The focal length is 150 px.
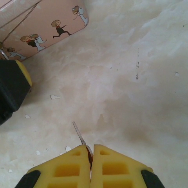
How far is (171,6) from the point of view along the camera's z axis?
7.13 inches

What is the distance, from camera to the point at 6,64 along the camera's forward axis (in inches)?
6.33

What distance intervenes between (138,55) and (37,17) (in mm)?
126

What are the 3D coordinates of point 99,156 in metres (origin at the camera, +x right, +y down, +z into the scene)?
(0.003, 0.031, 0.076)

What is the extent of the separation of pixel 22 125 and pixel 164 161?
190 millimetres

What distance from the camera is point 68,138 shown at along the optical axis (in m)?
0.19

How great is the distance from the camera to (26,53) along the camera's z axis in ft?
0.77

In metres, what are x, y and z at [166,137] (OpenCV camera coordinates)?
(0.072, 0.043, 0.156)

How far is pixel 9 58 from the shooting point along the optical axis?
231 mm

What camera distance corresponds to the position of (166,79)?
16.7 centimetres

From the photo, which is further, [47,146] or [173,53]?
[47,146]

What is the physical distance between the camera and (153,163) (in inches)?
6.08

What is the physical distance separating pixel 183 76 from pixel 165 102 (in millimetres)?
32

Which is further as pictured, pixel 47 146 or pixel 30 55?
pixel 30 55

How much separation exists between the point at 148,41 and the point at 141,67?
0.110ft

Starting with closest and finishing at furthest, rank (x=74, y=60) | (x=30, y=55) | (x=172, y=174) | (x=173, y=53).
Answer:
(x=172, y=174) < (x=173, y=53) < (x=74, y=60) < (x=30, y=55)

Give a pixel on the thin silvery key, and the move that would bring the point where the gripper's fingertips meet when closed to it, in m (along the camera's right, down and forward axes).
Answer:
(78, 135), offset (-0.015, 0.014, 0.095)

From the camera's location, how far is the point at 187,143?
0.15 m
